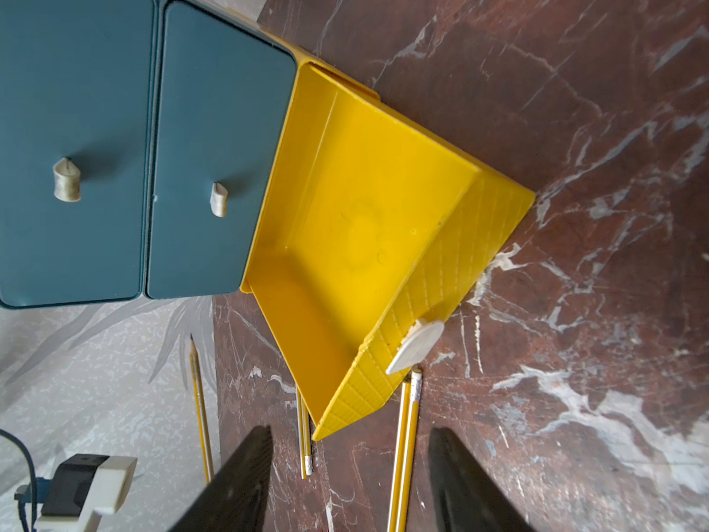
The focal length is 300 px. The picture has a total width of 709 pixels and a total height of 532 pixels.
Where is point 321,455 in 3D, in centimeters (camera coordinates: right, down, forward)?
(-3.5, 18.7, 31.5)

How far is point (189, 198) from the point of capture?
0.197m

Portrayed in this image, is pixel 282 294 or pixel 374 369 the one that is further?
pixel 282 294

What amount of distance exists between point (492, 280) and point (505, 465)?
0.098 metres

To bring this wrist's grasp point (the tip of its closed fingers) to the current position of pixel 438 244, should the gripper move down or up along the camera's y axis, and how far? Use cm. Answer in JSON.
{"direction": "up", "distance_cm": 6.0}

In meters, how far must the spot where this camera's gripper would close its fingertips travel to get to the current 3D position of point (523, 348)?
0.116

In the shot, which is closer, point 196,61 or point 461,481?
point 461,481

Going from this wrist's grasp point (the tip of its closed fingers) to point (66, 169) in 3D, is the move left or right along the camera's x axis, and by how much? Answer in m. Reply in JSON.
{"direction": "left", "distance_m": 0.146}

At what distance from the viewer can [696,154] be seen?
4.59 inches

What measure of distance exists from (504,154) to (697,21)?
7.6 centimetres

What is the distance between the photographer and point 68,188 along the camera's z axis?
0.486 feet

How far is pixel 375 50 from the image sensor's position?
24.4 centimetres

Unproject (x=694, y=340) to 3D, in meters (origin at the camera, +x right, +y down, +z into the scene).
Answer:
(0.131, 0.027, 0.118)

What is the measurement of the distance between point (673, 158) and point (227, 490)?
0.609 ft

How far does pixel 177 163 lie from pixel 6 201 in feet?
0.276

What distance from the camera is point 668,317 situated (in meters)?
0.123

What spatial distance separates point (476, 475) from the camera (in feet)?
0.234

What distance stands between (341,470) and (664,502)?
9.28 inches

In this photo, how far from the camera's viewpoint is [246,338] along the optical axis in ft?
1.559

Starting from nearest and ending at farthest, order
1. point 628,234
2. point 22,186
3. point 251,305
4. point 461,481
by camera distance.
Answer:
point 461,481, point 628,234, point 22,186, point 251,305

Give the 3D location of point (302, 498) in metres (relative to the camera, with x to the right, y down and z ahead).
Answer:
(-0.061, 0.253, 0.347)

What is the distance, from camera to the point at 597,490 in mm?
141

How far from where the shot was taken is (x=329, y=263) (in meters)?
0.288

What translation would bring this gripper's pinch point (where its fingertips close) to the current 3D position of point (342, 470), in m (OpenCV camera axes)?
(-0.010, 0.132, 0.192)

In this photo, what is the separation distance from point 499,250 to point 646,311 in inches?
2.58

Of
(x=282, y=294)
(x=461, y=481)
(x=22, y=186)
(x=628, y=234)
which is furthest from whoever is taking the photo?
(x=282, y=294)

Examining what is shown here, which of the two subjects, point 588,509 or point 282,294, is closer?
point 588,509
